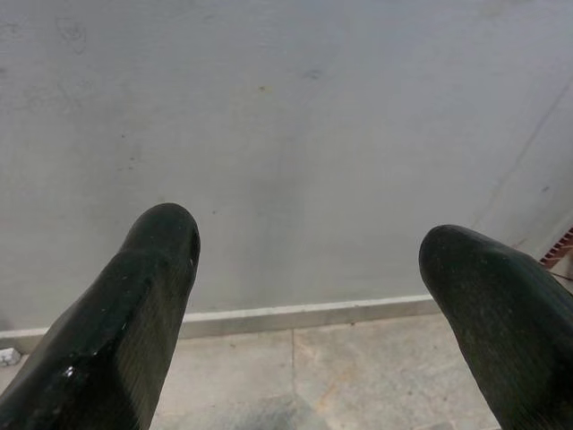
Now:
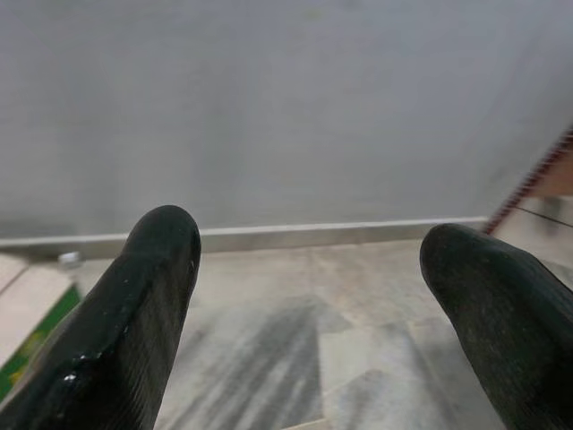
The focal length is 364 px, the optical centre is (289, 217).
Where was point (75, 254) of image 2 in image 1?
[12, 351]
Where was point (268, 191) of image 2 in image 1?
[237, 276]
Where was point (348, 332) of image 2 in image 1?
out of view
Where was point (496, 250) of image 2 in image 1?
on the gripper
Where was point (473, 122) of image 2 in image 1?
[483, 194]
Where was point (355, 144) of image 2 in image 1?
[339, 224]
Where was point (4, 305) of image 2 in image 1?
out of view
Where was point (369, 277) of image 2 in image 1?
[363, 368]
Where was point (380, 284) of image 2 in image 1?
[376, 378]
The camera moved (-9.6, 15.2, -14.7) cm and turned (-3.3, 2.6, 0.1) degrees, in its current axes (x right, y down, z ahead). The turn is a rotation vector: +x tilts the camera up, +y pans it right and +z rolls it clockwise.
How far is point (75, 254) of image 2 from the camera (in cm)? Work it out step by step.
Match in image 1: (12, 351)
Lens distortion: small
Corrected for the turn = (12, 351) rotated by (3.3, -2.6, -0.1) degrees = (-9, 333)
Shift in x = -9 - 75 = -84 px
Pixels from centre = -9 - 289 = -298 px
Depth = (focal length × move right - pixels from centre × move ahead) / shift = (364 × (-9.6) - (-298) × (-14.7)) / (-84) = (-3494.4 - 4380.6) / (-84) = -7875 / (-84) = 93.8 cm
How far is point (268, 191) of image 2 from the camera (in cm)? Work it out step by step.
Match in image 1: (237, 276)
Lens distortion: small
Corrected for the turn = (237, 276) rotated by (3.3, -2.6, -0.1) degrees = (221, 255)
Shift in y = 255 - 191 = 64 px
Pixels from centre = 255 - 217 = 38 px
Depth = (focal length × move down - pixels from centre × move ahead) / shift = (364 × 15.2 - 38 × (-14.7)) / 64 = (5532.8 - (-558.6)) / 64 = 6091.4 / 64 = 95.2 cm
